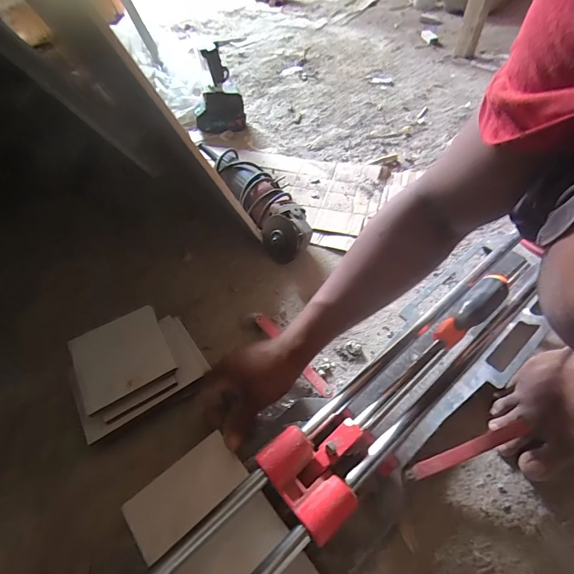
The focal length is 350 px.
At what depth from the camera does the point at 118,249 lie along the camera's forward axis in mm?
742

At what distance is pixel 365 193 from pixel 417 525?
53.4 centimetres

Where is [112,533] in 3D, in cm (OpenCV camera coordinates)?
(-17.5, 24.8, 35.3)

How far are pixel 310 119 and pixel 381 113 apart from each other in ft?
0.603

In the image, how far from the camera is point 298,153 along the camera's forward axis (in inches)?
31.25

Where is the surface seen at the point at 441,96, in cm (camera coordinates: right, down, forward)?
(42.3, -52.4, 96.5)

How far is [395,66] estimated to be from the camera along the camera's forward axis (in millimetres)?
1109

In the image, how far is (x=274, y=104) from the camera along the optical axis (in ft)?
3.136

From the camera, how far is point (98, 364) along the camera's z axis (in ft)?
1.288

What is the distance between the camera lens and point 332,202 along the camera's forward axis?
668 mm

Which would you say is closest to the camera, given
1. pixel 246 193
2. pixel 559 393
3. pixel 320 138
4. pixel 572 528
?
pixel 572 528

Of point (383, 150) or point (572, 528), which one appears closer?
point (572, 528)

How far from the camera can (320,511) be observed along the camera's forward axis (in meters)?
0.277

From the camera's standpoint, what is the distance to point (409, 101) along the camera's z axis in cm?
94.1

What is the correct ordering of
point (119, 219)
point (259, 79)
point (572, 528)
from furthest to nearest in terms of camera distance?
point (259, 79) > point (119, 219) > point (572, 528)

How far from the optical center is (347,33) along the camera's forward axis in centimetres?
129.6

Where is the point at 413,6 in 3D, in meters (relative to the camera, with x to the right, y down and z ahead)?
(0.551, -1.226, 1.532)

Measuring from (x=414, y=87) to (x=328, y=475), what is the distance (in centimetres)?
106.8

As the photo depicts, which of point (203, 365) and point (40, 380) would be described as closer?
point (203, 365)

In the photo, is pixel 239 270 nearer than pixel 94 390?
No

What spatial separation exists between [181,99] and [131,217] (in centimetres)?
41.2

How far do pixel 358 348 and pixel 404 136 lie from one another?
0.584 meters

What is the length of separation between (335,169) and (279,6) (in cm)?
129.7
